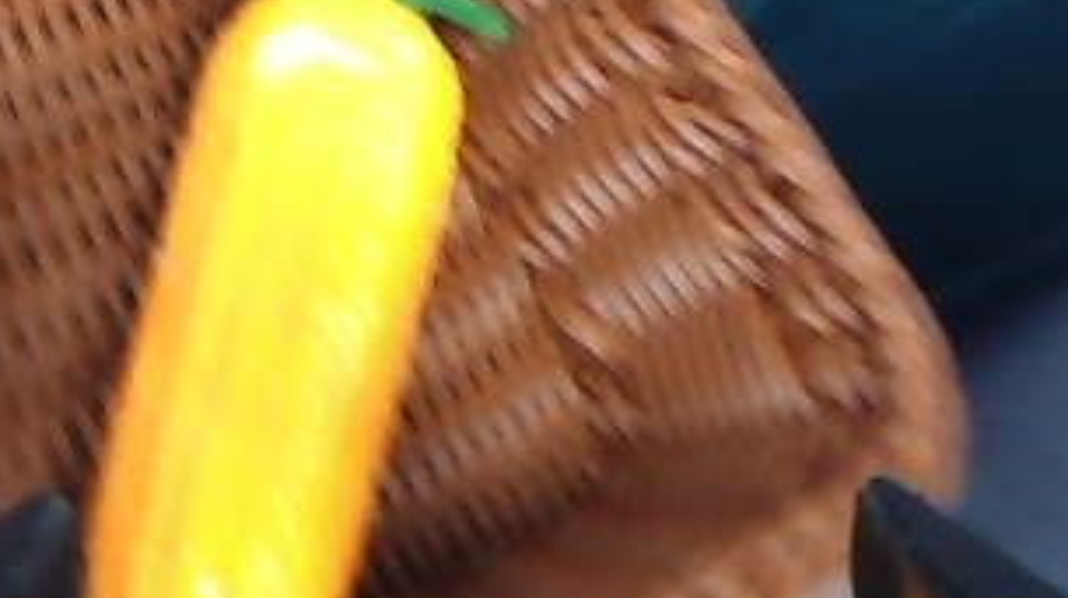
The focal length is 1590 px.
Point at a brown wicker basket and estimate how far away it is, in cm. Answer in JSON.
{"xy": [677, 347], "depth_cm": 30.2}
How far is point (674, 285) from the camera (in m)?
0.30
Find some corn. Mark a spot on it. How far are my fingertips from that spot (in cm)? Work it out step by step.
Where the fingertips would meet: at (480, 530), depth ≈ 12.3 cm
Corn: at (274, 340), depth ≈ 25.8 cm
Ahead = object depth - fingertip depth = 25.8 - 12.3 = 13.5 cm
Right of the fingertips ≈ -3.2 cm
Down from the fingertips ≈ 0.2 cm
Total distance = √(ahead² + right² + down²) = √(13.5² + (-3.2)² + 0.2²) = 13.9 cm
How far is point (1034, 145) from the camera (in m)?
0.38
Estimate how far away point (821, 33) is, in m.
0.38
